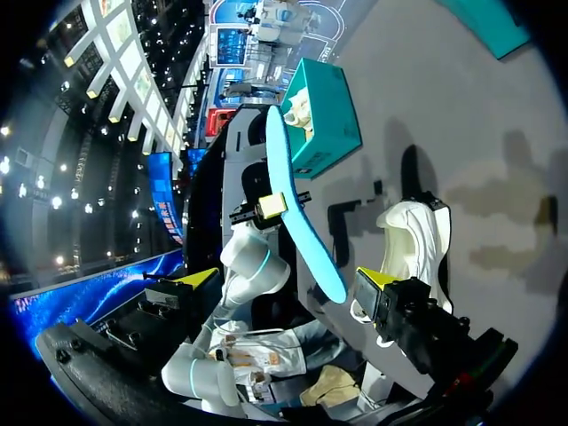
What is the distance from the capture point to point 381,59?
1.040ft

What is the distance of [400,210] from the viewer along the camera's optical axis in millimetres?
231

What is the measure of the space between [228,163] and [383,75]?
259.1cm

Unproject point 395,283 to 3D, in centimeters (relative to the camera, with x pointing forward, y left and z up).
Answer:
(7.3, -5.1, -3.8)

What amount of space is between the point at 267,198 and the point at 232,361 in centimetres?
131.4

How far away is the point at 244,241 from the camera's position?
16.88 inches

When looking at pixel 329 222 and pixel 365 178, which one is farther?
pixel 329 222

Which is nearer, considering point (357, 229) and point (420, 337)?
point (420, 337)

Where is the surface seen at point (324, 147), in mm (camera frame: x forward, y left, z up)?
(476, -95, 150)

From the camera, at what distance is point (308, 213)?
831mm

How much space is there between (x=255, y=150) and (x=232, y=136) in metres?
2.17

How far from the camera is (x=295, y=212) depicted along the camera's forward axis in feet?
0.66

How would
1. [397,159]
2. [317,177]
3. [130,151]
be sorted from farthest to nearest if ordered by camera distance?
[130,151], [317,177], [397,159]

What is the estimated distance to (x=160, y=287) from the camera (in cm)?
6.5

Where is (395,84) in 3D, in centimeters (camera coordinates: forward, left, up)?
(30.1, -23.4, 26.2)

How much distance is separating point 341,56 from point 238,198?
2.36m

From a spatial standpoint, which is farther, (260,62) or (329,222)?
(260,62)

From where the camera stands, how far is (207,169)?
8.516 ft

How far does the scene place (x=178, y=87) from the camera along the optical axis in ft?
16.90

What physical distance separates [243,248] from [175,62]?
8.15 m

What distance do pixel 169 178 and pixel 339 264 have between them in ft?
19.69

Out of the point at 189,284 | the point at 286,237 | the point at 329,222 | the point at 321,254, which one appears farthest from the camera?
the point at 286,237

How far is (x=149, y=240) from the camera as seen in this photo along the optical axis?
4.85m
